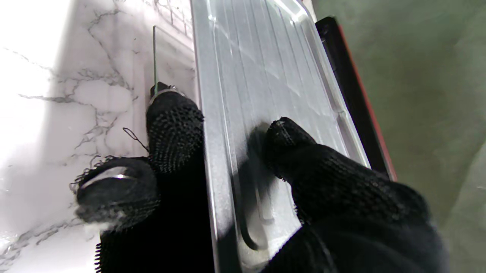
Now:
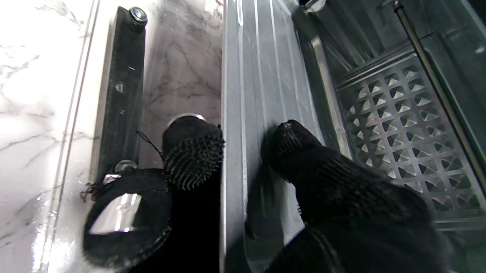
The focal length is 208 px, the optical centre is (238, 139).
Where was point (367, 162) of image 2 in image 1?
hidden
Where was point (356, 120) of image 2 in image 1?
hidden
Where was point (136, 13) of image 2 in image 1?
[172, 89]
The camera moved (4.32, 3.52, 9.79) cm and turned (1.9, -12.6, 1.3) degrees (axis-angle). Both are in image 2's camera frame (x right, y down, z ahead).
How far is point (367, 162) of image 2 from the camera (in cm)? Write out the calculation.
Match in image 1: hidden, so can't triangulate
Estimated depth ≈ 29.1 cm
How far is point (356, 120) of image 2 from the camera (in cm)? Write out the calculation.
Match in image 1: hidden, so can't triangulate
Estimated depth ≈ 30.7 cm
